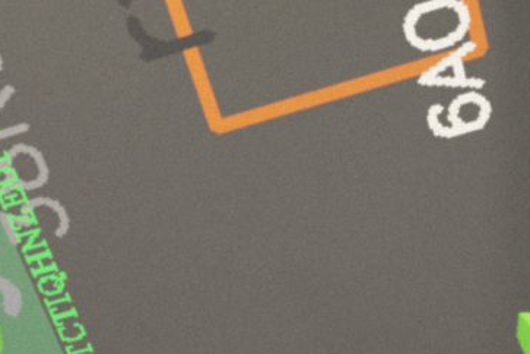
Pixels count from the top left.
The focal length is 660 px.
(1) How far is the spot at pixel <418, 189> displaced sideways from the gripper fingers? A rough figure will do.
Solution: right: 4 centimeters
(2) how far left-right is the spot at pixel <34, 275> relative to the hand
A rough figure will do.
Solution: left: 6 centimeters
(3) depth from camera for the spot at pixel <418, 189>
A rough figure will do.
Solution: 18 centimeters
